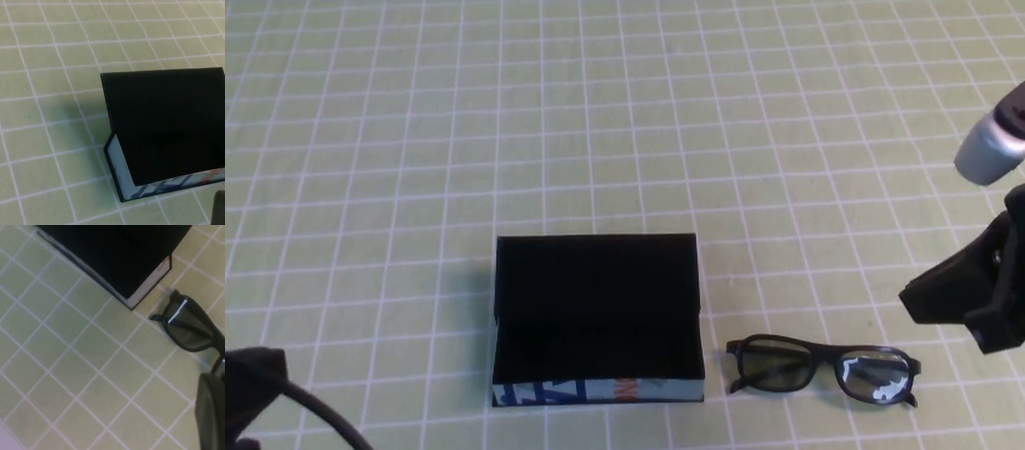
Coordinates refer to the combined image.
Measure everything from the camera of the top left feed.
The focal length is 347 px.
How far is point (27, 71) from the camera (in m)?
0.427
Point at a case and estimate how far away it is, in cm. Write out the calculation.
Pixel: (175, 123)
Edges: (163, 70), (188, 187)
Apparent size = sqrt((188 - 163)**2 + (187 - 70)**2) = 120 px
Real size ~ 13.5 cm
Depth = focal length * real size / apparent size = 347 * 13.5 / 120 = 39.0 cm
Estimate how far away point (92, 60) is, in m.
0.464
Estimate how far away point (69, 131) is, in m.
0.396
